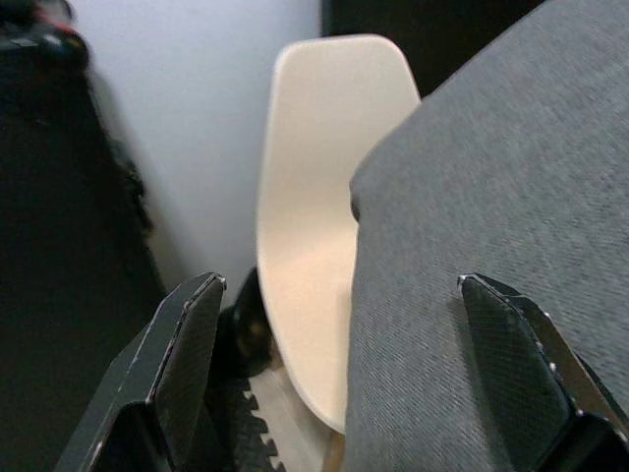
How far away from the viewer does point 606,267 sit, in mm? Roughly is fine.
101
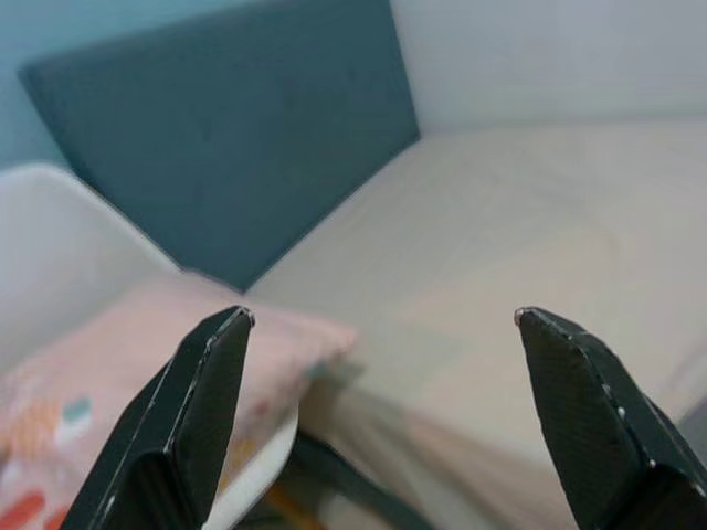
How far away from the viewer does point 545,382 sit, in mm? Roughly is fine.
98
